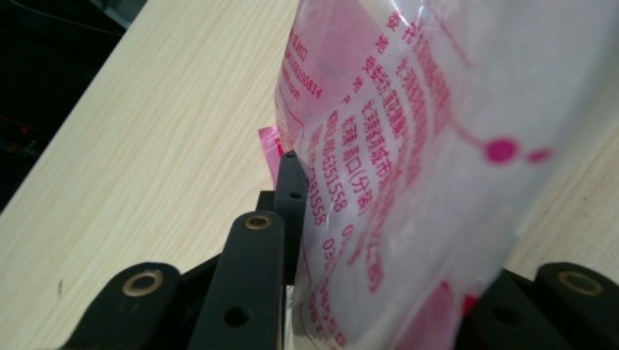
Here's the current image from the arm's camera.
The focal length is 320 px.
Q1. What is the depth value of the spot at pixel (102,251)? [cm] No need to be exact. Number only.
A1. 25

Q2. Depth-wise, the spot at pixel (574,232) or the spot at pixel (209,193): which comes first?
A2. spot at pixel (574,232)

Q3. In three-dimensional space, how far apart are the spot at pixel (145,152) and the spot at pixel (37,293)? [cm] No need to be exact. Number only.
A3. 16

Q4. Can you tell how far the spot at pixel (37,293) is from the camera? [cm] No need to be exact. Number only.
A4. 28

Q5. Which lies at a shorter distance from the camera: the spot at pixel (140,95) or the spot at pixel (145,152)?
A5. spot at pixel (145,152)

